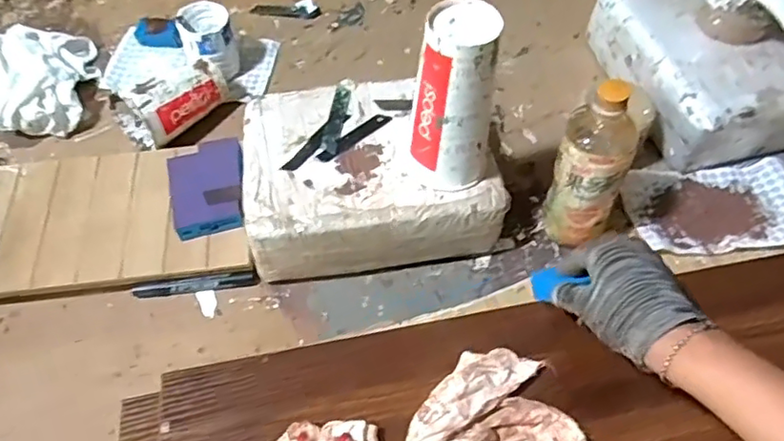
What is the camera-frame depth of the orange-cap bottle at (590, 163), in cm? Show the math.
Edge pixels: (622, 79), (563, 245)
Real size across the view ~ 18.7 cm
Apparent size = sqrt((622 - 563)**2 + (245 - 79)**2) = 176 px
Focal length ~ 590 px
Distance = focal length * real size / apparent size = 590 * 18.7 / 176 = 62.7 cm
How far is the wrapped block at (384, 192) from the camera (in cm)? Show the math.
Edge pixels: (243, 192), (509, 194)
Real size across the view ~ 30.9 cm
Apparent size = sqrt((509 - 243)**2 + (194 - 192)**2) = 266 px
Distance = focal length * real size / apparent size = 590 * 30.9 / 266 = 68.5 cm
